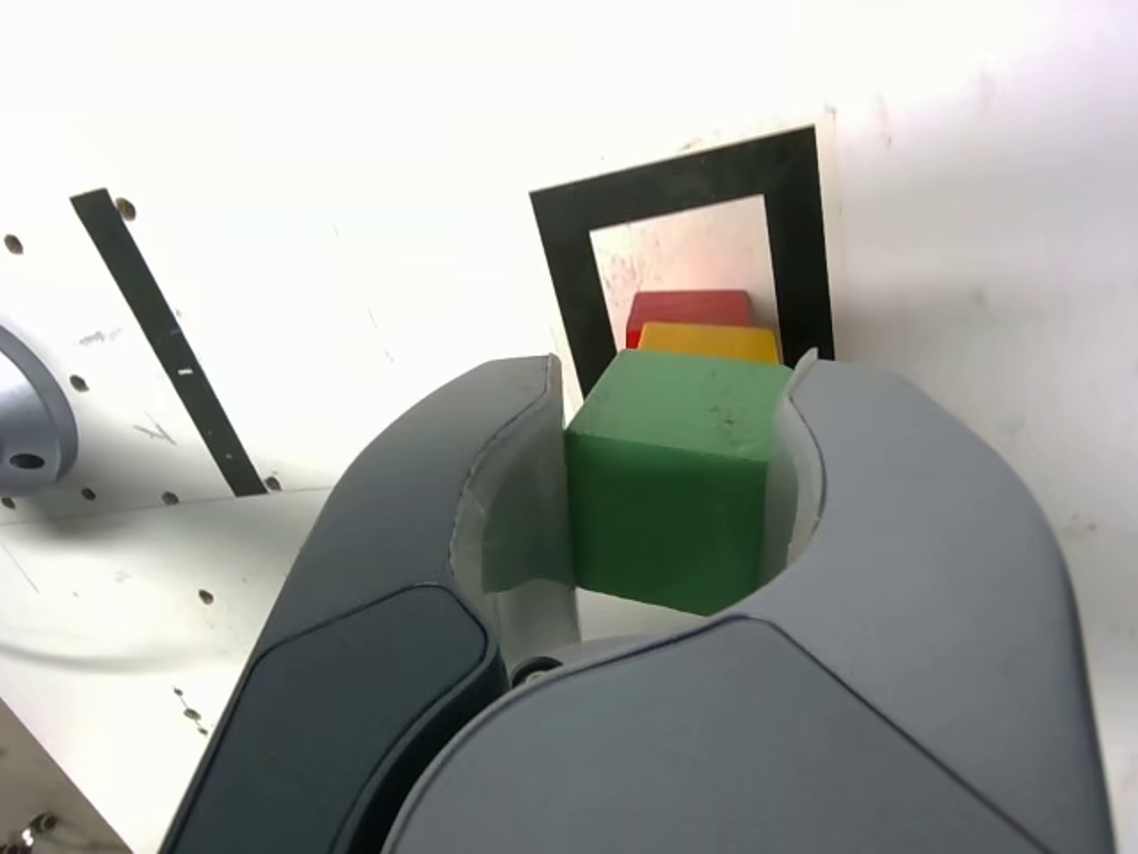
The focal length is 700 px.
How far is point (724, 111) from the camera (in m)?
0.22
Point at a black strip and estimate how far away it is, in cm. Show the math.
Position in the image: (96, 212)
Edge pixels: (87, 194), (252, 493)
Apparent size = sqrt((252 - 87)^2 + (493 - 194)^2) = 342 px
Real size: about 14.8 cm
Distance from the camera = focal length * real size / apparent size = 700 * 14.8 / 342 = 30.3 cm
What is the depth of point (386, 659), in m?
0.07
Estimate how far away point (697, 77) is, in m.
0.22
